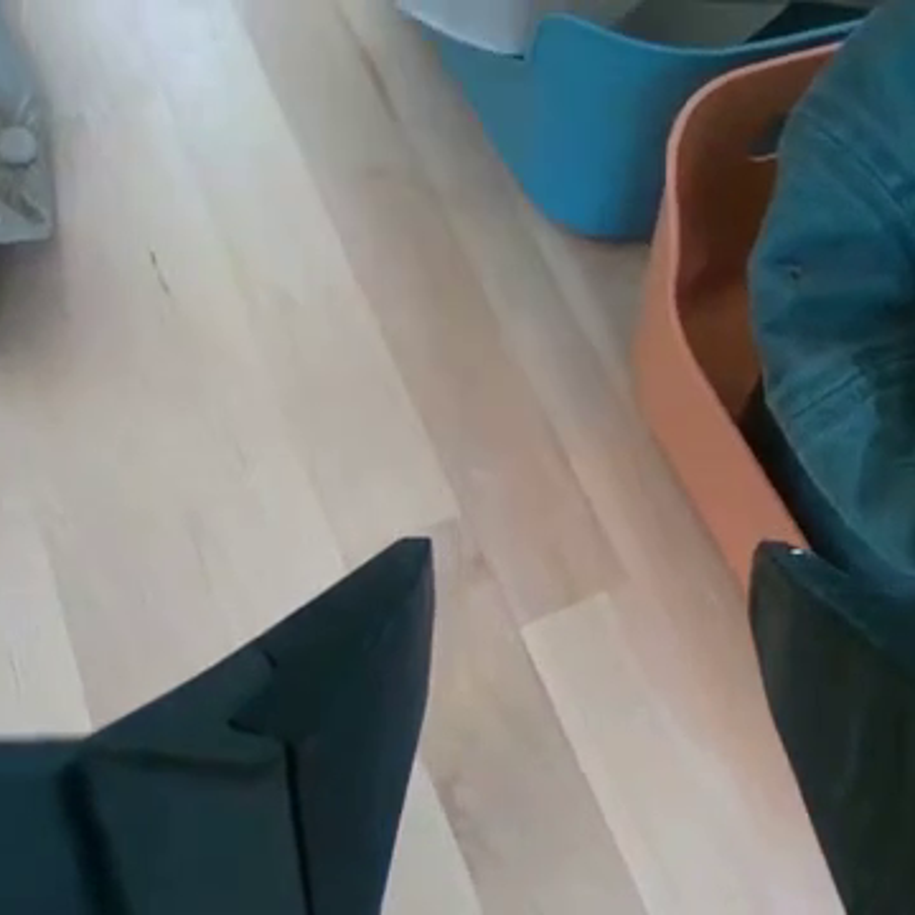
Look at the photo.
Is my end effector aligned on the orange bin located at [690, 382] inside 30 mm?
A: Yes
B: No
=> B: No
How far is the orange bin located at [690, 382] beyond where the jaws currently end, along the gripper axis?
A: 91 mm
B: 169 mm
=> B: 169 mm
